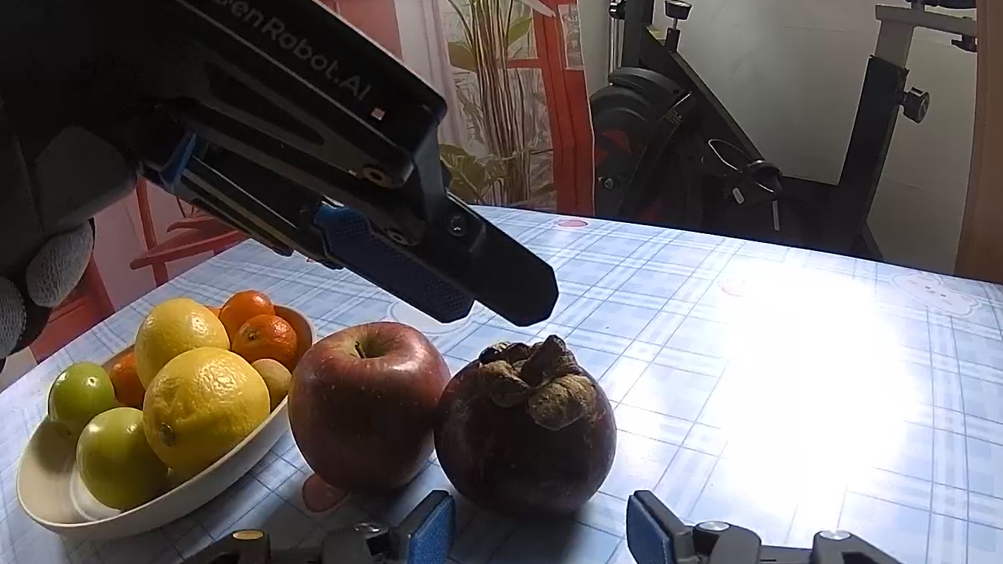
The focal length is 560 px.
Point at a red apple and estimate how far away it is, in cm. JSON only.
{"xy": [365, 390], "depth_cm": 19.0}
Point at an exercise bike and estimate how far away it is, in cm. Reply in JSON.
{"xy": [673, 160], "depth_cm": 111.5}
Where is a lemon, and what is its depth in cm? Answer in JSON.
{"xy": [206, 400], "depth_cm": 19.0}
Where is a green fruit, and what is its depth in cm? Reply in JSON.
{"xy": [120, 470], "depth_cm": 19.0}
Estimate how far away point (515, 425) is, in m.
0.172
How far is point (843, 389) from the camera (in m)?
0.268
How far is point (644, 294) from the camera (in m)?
0.361
